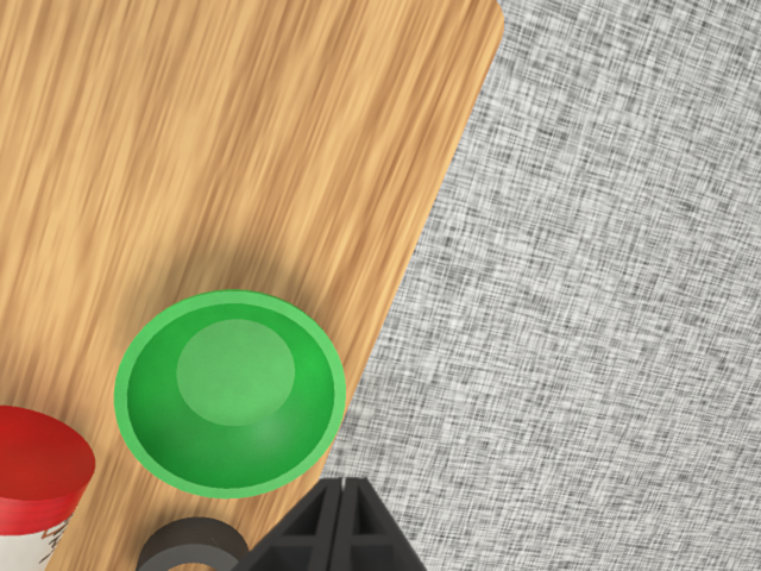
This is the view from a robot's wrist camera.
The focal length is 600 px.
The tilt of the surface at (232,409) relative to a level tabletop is 0°.
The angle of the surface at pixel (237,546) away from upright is 0°.
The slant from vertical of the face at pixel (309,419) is 32°.
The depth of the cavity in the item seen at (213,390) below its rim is 2.5 cm.
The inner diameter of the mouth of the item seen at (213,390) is 7.9 cm.
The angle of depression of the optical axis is 71°.
